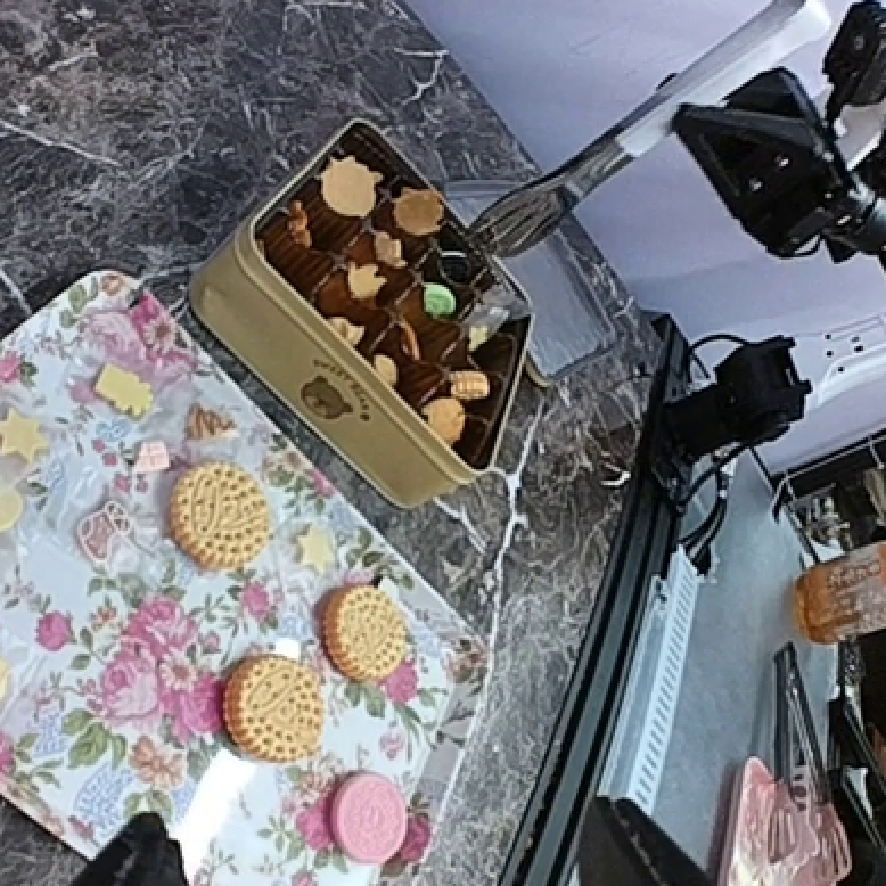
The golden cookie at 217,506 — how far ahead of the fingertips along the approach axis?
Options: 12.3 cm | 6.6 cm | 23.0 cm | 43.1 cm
23.0 cm
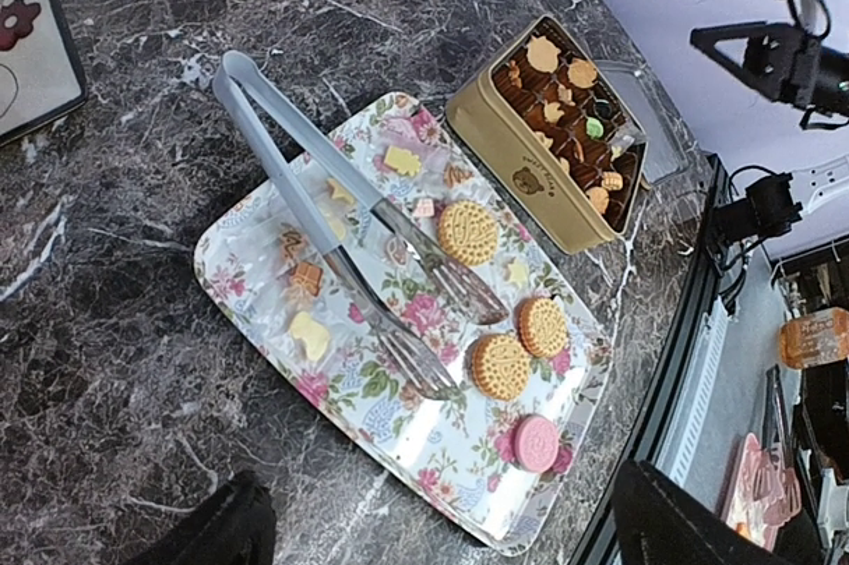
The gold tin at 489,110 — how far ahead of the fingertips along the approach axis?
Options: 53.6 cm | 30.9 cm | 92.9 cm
30.9 cm
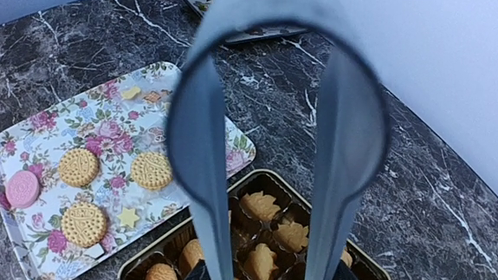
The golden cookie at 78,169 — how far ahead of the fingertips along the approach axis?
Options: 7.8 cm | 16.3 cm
16.3 cm
